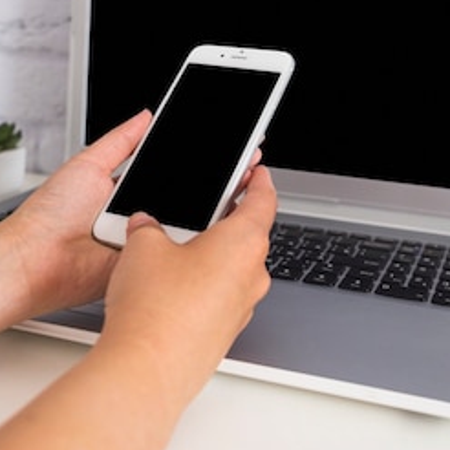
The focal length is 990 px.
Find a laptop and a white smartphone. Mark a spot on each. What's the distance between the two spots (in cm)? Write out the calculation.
Laptop: pixel (352, 108), depth ≈ 67.2 cm
White smartphone: pixel (198, 141), depth ≈ 54.0 cm
Difference across the image ≈ 10.0 cm
Depth difference = 67.2 - 54.0 = 13.2 cm
Straight-line distance = √(difference across the image² + depth difference²) = √(10.0² + 13.2²) = 16.6 cm
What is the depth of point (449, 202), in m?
0.661
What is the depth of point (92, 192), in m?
0.552
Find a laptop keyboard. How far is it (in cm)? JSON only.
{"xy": [372, 264], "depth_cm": 59.6}
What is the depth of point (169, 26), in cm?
70.6
